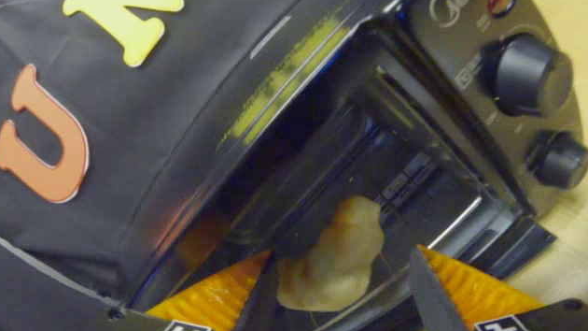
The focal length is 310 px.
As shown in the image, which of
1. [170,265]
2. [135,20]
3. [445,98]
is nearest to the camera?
[445,98]

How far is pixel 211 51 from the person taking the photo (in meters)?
0.529

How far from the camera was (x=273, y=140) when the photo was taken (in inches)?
3.77

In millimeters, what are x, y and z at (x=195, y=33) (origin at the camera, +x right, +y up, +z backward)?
(-202, 283, -509)

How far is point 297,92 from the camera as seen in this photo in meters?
0.089

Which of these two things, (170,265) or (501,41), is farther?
(170,265)

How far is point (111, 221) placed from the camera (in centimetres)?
62.4

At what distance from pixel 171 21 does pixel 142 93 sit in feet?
0.570

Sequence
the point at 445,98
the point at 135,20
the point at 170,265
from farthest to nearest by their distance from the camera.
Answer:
the point at 135,20, the point at 170,265, the point at 445,98

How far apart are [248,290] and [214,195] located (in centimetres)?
4.3

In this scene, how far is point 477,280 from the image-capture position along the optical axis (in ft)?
0.298

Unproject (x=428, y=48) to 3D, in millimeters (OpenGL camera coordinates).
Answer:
(41, 41, -79)

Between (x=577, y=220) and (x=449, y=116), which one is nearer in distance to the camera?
(x=449, y=116)

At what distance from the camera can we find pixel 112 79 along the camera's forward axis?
52.2 cm

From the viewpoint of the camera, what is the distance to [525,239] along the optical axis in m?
0.149

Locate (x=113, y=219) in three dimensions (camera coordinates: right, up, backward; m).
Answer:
(-0.446, -0.157, -0.625)

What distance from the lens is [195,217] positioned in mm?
108

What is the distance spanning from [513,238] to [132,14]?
2.310ft

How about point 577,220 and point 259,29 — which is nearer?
point 577,220

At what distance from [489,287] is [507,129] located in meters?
0.075

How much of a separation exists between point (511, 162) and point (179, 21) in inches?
23.43

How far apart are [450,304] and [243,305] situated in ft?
0.230

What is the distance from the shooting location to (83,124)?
55.2 centimetres
